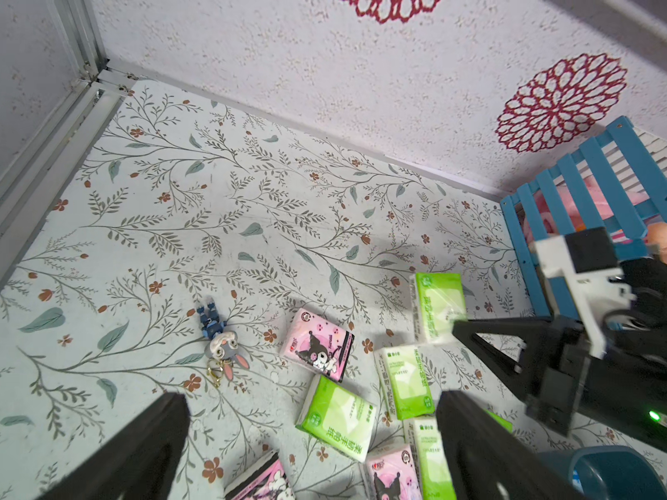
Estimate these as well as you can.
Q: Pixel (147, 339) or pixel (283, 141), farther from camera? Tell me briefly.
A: Pixel (283, 141), it's more distant.
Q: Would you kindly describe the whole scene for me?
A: Several small packs, some green and white and some pink with a cartoon character, lie on a surface patterned with leaves and flowers, along with a small figure with long ears. A black and white robot arm reaches in from the right, near a slatted frame and a bin. A pale wall with round lacy decorations stands behind.
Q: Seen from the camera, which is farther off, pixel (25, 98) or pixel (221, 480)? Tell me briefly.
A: Pixel (25, 98) is more distant.
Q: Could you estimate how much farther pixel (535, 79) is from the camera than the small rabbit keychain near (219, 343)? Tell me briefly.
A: Around 17.1 centimeters, I think.
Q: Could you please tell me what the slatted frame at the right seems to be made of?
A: It seems to be made of painted wood.
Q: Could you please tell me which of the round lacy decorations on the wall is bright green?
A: Neither of them is green, as the round lacy decorations in view are dark red.
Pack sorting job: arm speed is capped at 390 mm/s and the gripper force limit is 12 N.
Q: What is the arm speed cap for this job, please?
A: 390 mm/s
